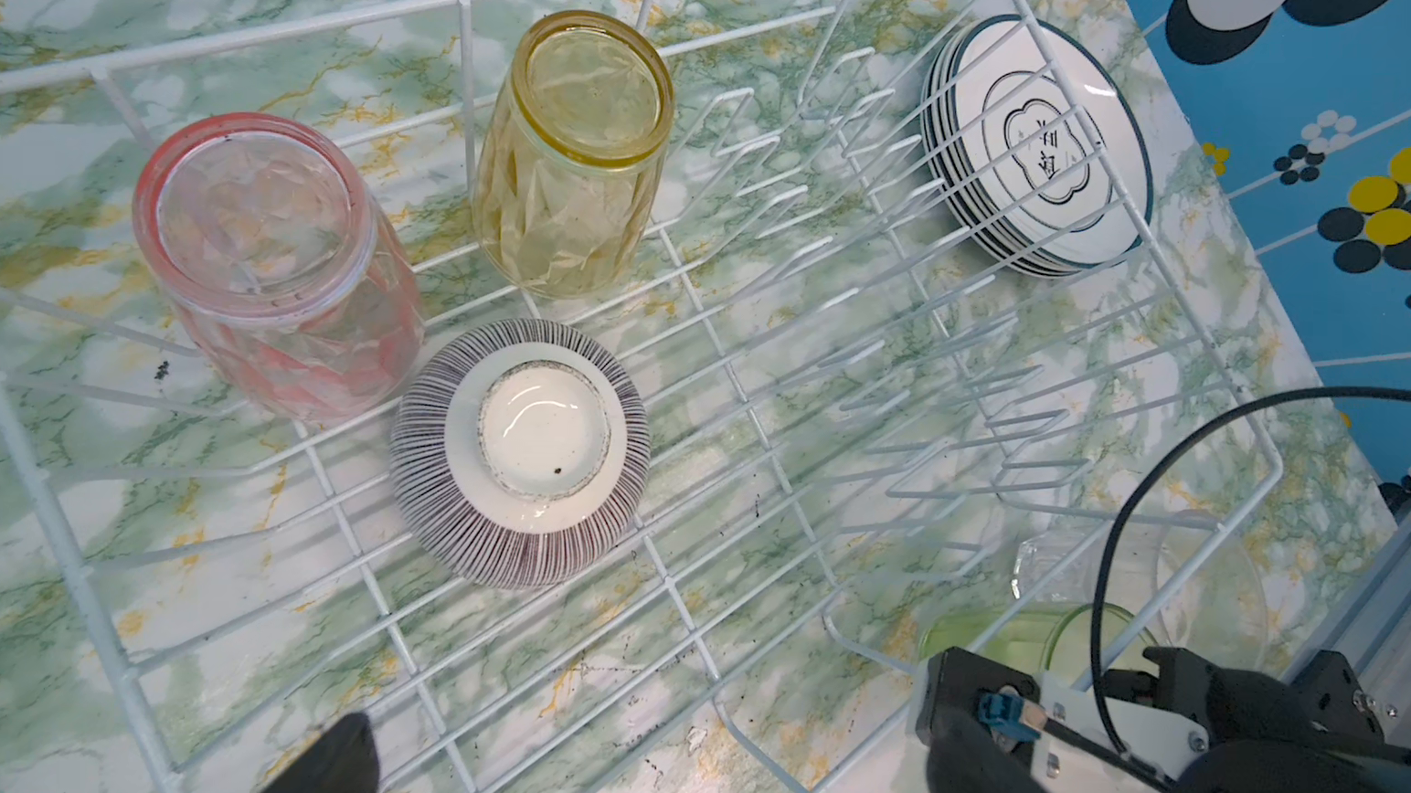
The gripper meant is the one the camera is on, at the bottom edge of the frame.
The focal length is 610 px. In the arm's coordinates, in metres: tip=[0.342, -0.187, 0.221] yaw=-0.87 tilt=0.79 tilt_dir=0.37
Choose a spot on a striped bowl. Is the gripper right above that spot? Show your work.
Striped bowl: at (525, 453)
Going straight down, the gripper lands at: (502, 633)
Offset right in the image: about -0.003 m
Offset up in the image: about 0.064 m
Image right, in the arm's axes = (cos(yaw), sin(yaw)) = (cos(-0.87), sin(-0.87)) = (0.645, -0.764)
Image up, in the arm's axes = (-sin(yaw), cos(yaw)) = (0.764, 0.645)
Move = offset right * image right + offset up * image up = -0.003 * (0.645, -0.764) + 0.064 * (0.764, 0.645) = (0.047, 0.044) m
New position = tip + move = (0.342, -0.187) + (0.047, 0.044) = (0.389, -0.143) m
Length of the move = sqrt(0.047^2 + 0.044^2) = 0.064 m
Lined up (within 0.02 m)? 0.064 >= 0.02, so no
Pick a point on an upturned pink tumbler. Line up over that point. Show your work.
Upturned pink tumbler: at (264, 263)
Going straight down, the gripper lands at: (502, 633)
Offset right in the image: about -0.086 m
Offset up in the image: about 0.107 m
Image right, in the arm's axes = (cos(yaw), sin(yaw)) = (cos(-0.87), sin(-0.87)) = (0.645, -0.764)
Image up, in the arm's axes = (-sin(yaw), cos(yaw)) = (0.764, 0.645)
Move = offset right * image right + offset up * image up = -0.086 * (0.645, -0.764) + 0.107 * (0.764, 0.645) = (0.026, 0.135) m
New position = tip + move = (0.342, -0.187) + (0.026, 0.135) = (0.368, -0.052) m
Length of the move = sqrt(0.026^2 + 0.135^2) = 0.137 m
Lined up already (within 0.02 m)? 0.137 >= 0.02, so no
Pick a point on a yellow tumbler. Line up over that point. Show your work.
Yellow tumbler: at (577, 159)
Going straight down, the gripper lands at: (502, 633)
Offset right in the image: about 0.005 m
Offset up in the image: about 0.158 m
Image right, in the arm's axes = (cos(yaw), sin(yaw)) = (cos(-0.87), sin(-0.87)) = (0.645, -0.764)
Image up, in the arm's axes = (-sin(yaw), cos(yaw)) = (0.764, 0.645)
Move = offset right * image right + offset up * image up = 0.005 * (0.645, -0.764) + 0.158 * (0.764, 0.645) = (0.124, 0.098) m
New position = tip + move = (0.342, -0.187) + (0.124, 0.098) = (0.466, -0.089) m
Length of the move = sqrt(0.124^2 + 0.098^2) = 0.158 m
Lined up already (within 0.02 m)? 0.158 >= 0.02, so no
